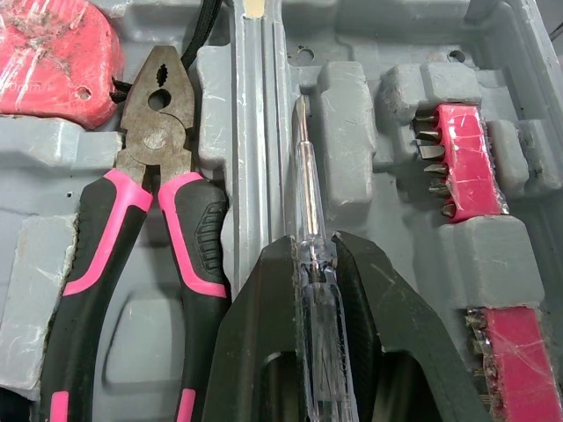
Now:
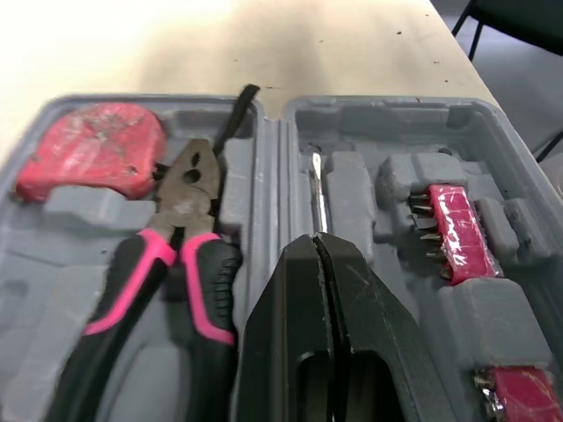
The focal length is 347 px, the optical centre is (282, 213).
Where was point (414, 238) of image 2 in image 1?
[416, 167]
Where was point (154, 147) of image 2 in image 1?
[108, 59]
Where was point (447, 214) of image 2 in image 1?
[455, 142]
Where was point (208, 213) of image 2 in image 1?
[184, 146]
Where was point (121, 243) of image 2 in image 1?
[87, 189]
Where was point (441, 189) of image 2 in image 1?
[451, 110]
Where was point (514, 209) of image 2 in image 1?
[529, 133]
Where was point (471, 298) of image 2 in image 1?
[473, 239]
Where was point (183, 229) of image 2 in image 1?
[157, 167]
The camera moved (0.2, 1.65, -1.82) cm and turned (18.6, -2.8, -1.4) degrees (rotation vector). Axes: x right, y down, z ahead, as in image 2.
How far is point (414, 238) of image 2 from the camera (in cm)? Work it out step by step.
Match in image 1: (416, 167)
Lens distortion: small
With the camera's turn undone = (416, 167) rotated by (-18.6, 2.8, 1.4) degrees = (437, 285)
Shift in y = 285 − 238 = 47 px
Pixels from centre = 285 − 213 = 72 px
Depth = (focal length × move down − pixels from centre × move ahead) / shift = (347 × 1.65 − 72 × (-1.82)) / 47 = (572.55 − (-131.04)) / 47 = 703.59 / 47 = 15.0 cm
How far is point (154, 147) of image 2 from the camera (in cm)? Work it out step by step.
Match in image 1: (108, 59)
Lens distortion: small
With the camera's turn undone = (108, 59) rotated by (-18.6, 2.8, 1.4) degrees = (144, 179)
Shift in y = 179 − 147 = 32 px
Pixels from centre = 179 − 213 = -34 px
Depth = (focal length × move down − pixels from centre × move ahead) / shift = (347 × 1.65 − (-34) × (-1.82)) / 32 = (572.55 − 61.88) / 32 = 510.67 / 32 = 16.0 cm
